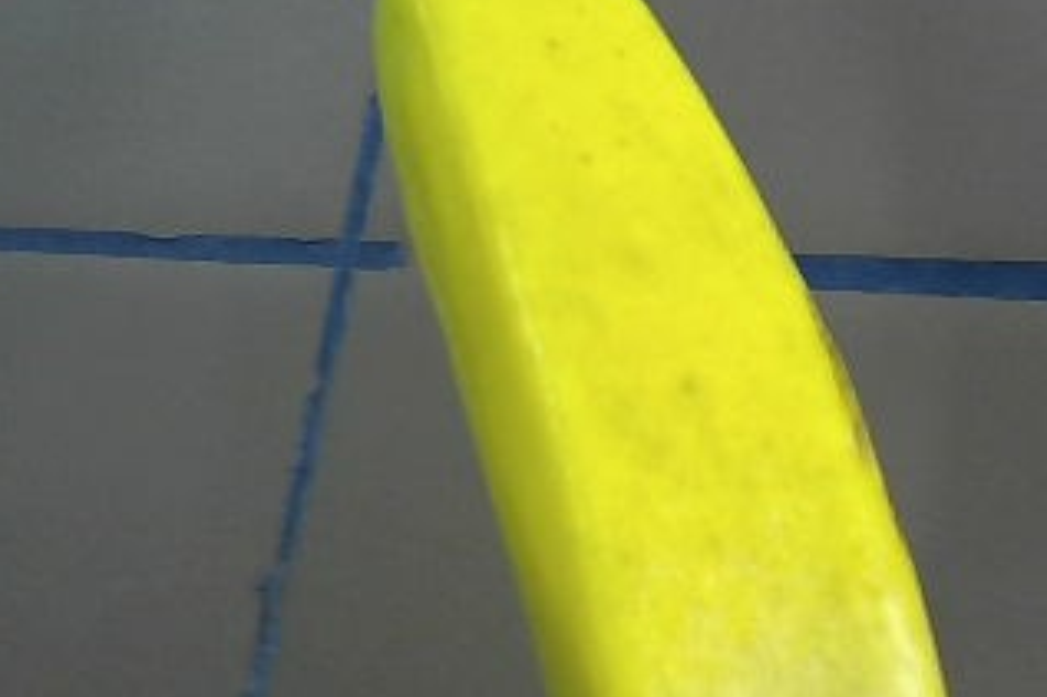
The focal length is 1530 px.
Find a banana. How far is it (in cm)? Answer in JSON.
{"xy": [721, 592], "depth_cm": 13.0}
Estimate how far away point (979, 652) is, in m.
0.372
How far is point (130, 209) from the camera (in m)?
0.592
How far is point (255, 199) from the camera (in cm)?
55.6
